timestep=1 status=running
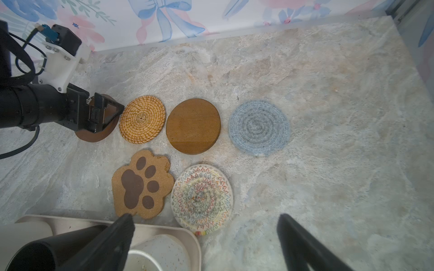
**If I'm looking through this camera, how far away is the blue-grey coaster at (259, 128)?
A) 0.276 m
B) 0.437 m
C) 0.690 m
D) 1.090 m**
A

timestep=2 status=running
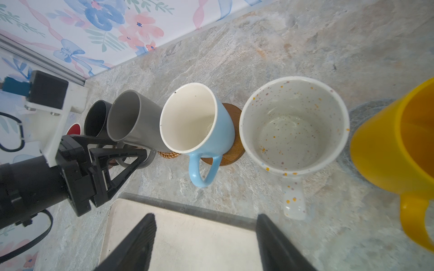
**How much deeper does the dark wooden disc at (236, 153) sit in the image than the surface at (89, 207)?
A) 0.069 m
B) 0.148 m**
A

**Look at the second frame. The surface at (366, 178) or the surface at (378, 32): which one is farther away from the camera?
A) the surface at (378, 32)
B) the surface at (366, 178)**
A

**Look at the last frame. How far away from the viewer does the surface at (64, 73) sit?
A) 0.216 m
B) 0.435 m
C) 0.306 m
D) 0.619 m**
D

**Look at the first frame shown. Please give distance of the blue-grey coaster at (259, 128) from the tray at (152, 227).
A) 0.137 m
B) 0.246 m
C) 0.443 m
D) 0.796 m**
B

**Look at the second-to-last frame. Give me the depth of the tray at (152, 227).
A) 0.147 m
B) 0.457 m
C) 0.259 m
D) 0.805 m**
C

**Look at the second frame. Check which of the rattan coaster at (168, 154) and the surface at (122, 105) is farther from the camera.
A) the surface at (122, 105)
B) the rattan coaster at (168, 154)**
B

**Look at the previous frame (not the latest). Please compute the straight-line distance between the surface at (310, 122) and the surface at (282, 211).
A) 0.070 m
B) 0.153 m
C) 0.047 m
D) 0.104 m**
B

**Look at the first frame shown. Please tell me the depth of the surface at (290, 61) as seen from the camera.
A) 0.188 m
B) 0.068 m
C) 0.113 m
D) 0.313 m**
D

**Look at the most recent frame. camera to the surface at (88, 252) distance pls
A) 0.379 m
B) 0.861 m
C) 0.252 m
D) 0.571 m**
A

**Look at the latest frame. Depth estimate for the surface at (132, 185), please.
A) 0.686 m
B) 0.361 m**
B

